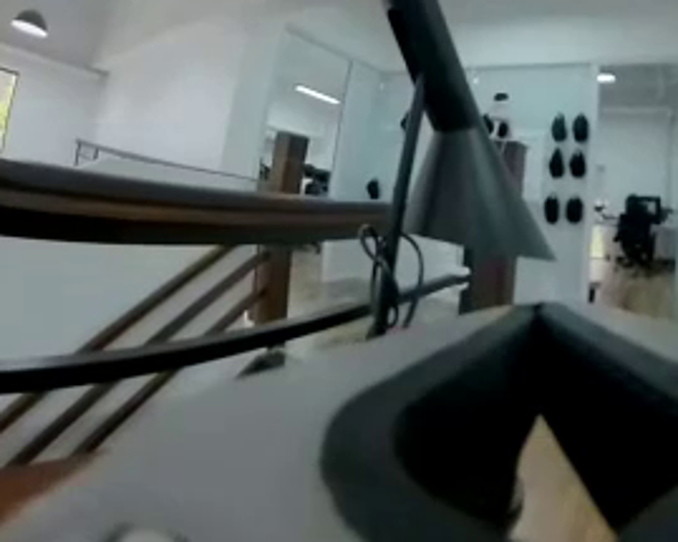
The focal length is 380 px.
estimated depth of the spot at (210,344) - 64.3cm
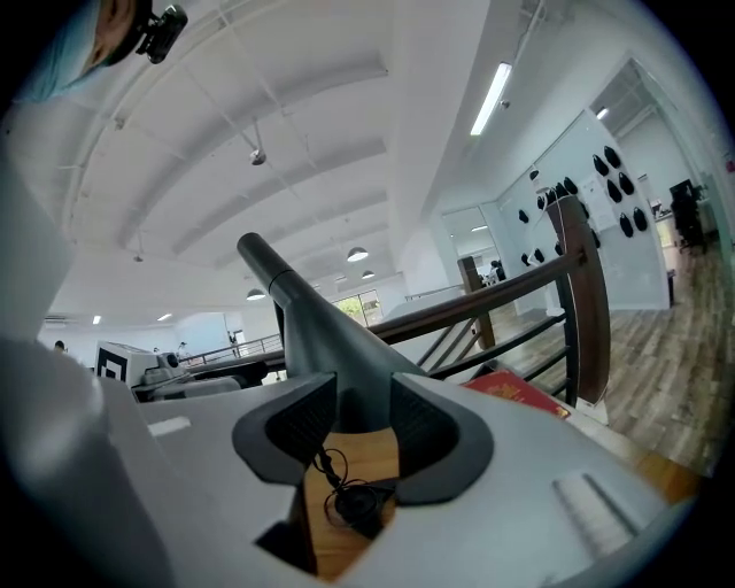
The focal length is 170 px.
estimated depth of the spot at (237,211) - 291.9cm
